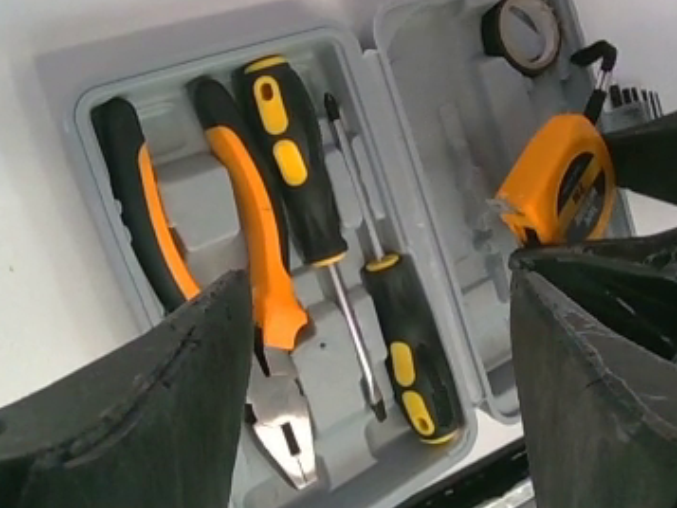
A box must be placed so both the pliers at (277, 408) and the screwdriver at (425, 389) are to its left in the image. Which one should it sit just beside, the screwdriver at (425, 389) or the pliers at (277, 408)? the screwdriver
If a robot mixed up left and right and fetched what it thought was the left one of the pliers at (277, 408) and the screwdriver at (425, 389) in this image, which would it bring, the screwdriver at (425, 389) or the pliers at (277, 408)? the screwdriver
